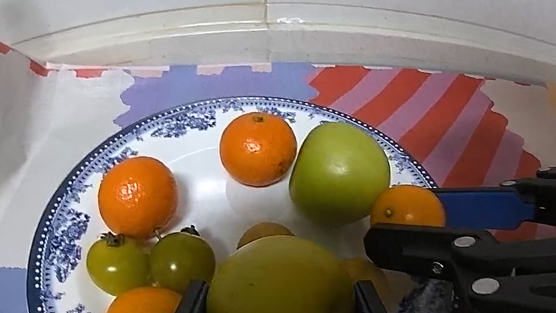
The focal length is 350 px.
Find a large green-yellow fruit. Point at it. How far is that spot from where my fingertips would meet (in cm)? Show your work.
Where the fingertips would meet: at (279, 290), depth ≈ 13.1 cm
Large green-yellow fruit: at (279, 309), depth ≈ 9.1 cm
Ahead = object depth − fingertip depth = 9.1 − 13.1 = -4.0 cm
Right of the fingertips ≈ 0.0 cm
Down from the fingertips ≈ -0.5 cm
Straight-line distance = √(ahead² + right² + down²) = √((-4.0)² + 0.0² + (-0.5)²) = 4.0 cm
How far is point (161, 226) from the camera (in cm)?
15.8
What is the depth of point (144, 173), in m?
0.150
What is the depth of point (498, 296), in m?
0.066
